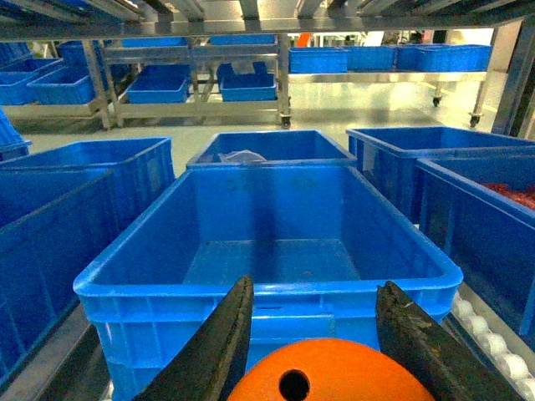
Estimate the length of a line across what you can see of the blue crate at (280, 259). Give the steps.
Actual size ≈ 32.4 cm
Edge pixels: (81, 301), (417, 231)
Size in the image = sqrt((417 - 81)^2 + (301 - 231)^2) = 343 px
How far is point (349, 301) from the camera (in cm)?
26.8
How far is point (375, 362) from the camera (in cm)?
7.1
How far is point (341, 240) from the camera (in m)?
0.69
